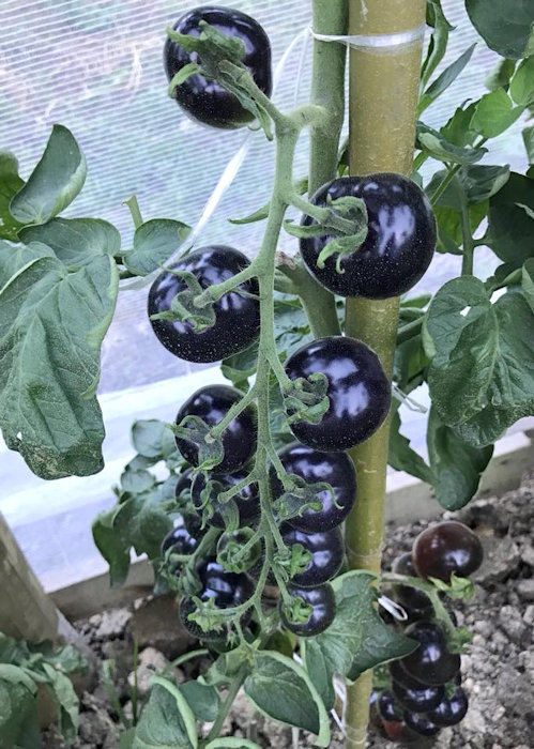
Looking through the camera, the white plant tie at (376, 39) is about 34.7 centimetres away.
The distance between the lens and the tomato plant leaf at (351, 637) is 50.0 centimetres.
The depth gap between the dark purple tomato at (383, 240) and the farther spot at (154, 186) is 32.0 centimetres.
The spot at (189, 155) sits 64.7 centimetres from the camera.
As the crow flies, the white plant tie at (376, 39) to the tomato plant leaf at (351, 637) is 26.9 centimetres.
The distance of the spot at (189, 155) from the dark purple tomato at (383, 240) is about 33.4 centimetres.
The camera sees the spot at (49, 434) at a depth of 35.4 centimetres.
